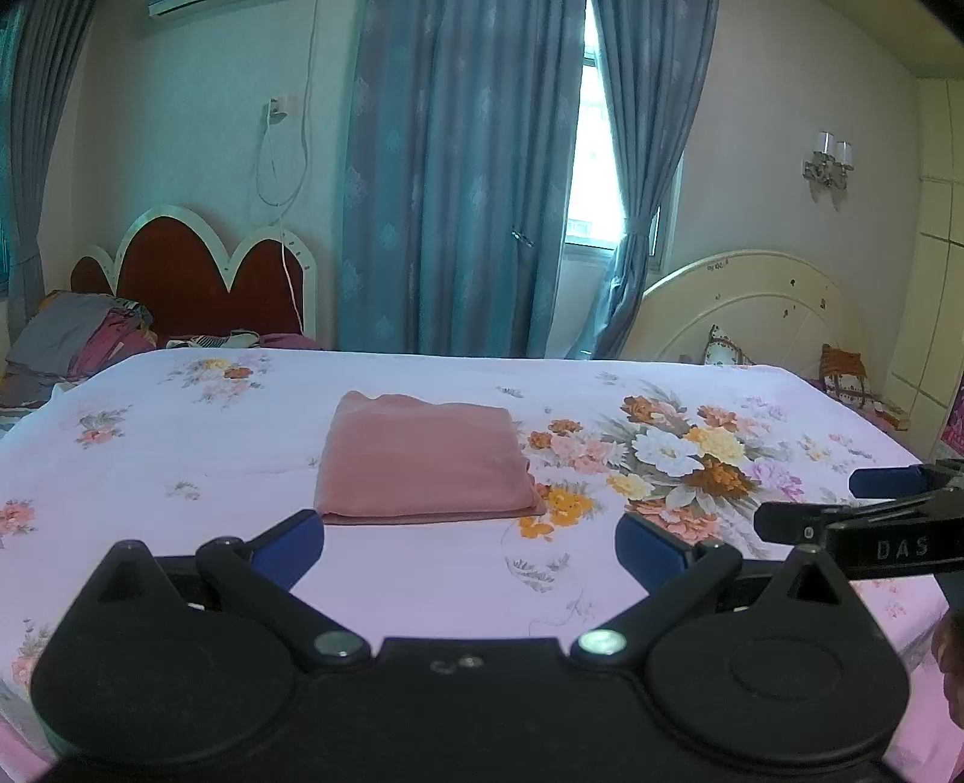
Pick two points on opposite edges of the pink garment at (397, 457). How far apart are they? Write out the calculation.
Real size ~ 24.6 cm
Edges: (322, 457), (525, 457)
Apparent size = 525 - 322 = 203 px
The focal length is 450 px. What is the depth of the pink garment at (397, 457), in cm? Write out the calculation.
Distance from the camera = focal length * real size / apparent size = 450 * 24.6 / 203 = 54.5 cm
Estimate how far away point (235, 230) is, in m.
1.587
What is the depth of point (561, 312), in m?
1.809
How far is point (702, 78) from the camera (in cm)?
131.8
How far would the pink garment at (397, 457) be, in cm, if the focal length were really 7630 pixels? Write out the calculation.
Distance from the camera = focal length * real size / apparent size = 7630 * 24.6 / 203 = 924.6 cm
